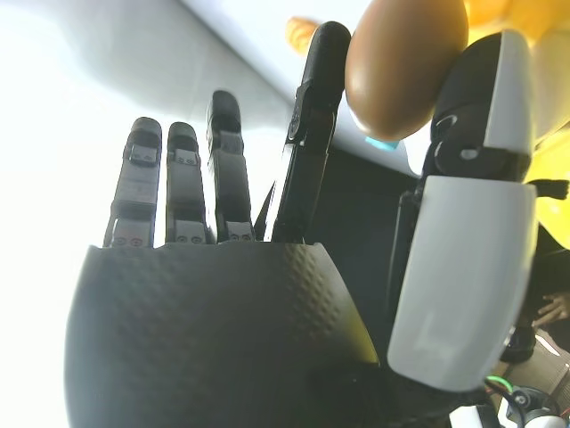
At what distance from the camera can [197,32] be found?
33.0cm

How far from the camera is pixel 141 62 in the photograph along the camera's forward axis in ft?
0.995

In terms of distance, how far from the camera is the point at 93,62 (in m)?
0.273

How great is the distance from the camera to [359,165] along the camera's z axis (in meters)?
0.694

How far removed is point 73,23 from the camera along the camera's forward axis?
0.250 meters

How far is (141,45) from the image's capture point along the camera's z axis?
296 millimetres

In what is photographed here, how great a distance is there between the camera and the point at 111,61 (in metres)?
0.283

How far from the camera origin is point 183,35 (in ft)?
1.053

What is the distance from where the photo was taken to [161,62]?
1.044 feet
